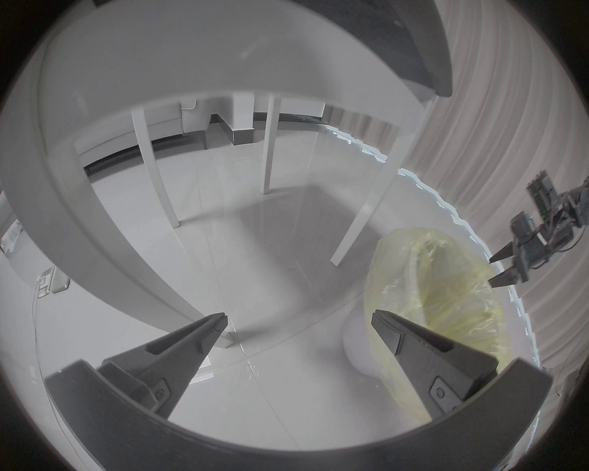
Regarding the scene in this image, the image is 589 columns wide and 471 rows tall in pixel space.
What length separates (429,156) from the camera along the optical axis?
92.3cm

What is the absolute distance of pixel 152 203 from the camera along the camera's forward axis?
46.3cm

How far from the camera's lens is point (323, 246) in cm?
47.1

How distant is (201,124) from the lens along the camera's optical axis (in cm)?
65.4

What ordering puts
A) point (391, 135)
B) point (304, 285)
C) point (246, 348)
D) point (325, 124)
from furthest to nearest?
point (325, 124) → point (391, 135) → point (304, 285) → point (246, 348)

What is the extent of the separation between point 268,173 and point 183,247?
1.196 ft

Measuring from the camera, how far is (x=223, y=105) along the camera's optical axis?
36.12 inches

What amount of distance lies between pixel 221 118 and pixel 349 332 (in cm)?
162.5

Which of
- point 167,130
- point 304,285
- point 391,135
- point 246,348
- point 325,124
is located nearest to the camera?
point 246,348

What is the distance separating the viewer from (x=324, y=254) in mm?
454

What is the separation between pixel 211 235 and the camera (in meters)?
0.429

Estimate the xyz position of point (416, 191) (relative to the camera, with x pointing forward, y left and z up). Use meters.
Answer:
(0.953, -0.877, 0.331)

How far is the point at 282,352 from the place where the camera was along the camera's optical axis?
27.3 cm

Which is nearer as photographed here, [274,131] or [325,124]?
[274,131]

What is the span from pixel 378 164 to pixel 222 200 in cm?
119.3

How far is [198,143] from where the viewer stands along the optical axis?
2.791 ft

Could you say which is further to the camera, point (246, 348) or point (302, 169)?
point (302, 169)

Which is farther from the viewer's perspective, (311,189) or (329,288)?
(311,189)

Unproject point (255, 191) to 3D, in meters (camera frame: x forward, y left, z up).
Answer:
(0.590, 0.154, 0.175)

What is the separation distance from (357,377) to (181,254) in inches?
20.43

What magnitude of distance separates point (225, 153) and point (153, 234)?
1.998ft

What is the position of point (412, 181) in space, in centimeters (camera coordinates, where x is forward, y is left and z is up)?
(108.4, -96.8, 46.0)

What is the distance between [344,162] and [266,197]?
68.9 cm
